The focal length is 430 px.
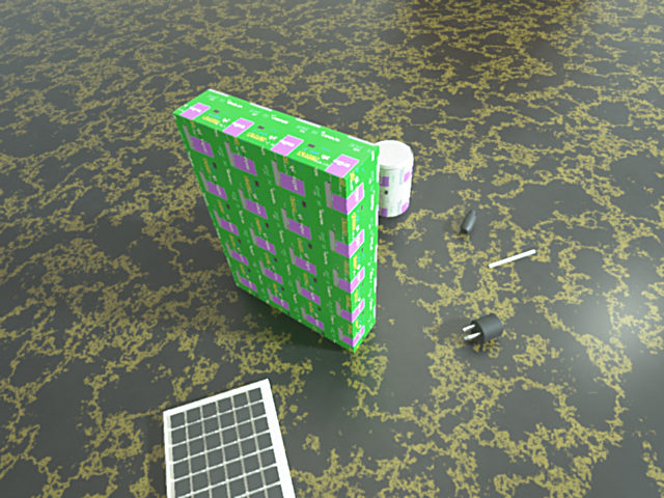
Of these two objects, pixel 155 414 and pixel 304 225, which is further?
pixel 155 414

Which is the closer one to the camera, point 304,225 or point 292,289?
point 304,225

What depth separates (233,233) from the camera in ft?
1.792

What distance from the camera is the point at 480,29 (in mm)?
1215

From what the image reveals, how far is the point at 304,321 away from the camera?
0.600 meters

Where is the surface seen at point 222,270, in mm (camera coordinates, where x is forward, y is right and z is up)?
(685, -174, -34)

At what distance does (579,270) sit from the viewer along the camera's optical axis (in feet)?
2.111

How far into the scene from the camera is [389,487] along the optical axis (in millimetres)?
468

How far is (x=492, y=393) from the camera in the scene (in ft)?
1.733

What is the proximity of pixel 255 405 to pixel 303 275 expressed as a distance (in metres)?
0.167

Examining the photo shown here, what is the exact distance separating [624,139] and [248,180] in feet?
2.579

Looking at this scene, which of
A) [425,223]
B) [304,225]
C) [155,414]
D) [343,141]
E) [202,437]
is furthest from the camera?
[425,223]

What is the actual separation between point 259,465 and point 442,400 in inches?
8.93

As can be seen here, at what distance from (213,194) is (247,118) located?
4.71 inches

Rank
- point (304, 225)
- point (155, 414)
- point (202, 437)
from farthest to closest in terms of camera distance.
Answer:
point (155, 414) > point (202, 437) > point (304, 225)

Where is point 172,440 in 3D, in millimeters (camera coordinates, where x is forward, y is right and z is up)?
(497, -184, -221)

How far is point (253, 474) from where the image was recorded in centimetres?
46.8

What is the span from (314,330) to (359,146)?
30.3 cm

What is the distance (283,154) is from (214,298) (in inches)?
13.35

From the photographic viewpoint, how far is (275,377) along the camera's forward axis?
56.0 cm

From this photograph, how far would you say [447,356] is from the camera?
1.852ft

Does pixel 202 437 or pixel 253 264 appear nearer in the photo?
pixel 202 437

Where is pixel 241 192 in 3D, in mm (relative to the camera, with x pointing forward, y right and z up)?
(466, -98, 61)
